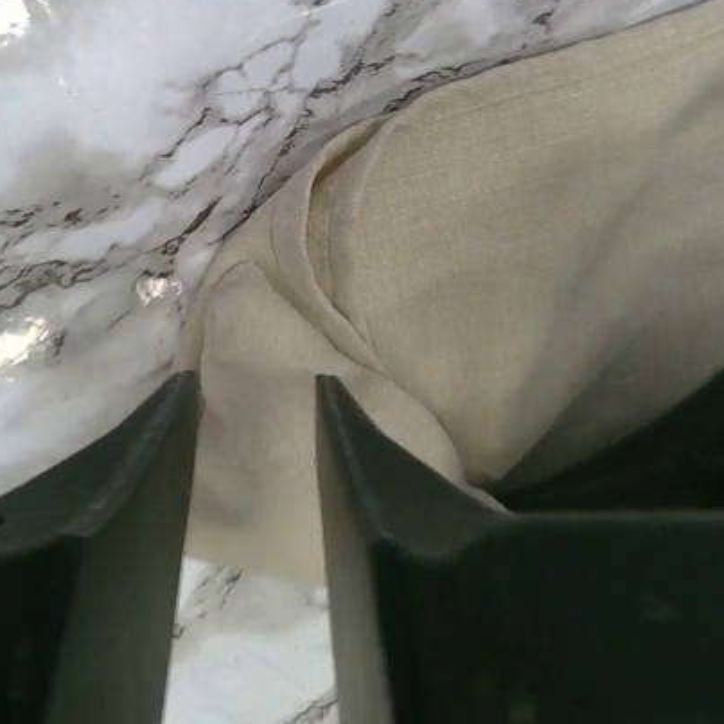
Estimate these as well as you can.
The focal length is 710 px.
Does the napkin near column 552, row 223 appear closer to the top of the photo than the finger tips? yes
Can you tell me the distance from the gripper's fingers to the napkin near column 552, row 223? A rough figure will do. 11 cm
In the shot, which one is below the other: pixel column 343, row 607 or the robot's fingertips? pixel column 343, row 607
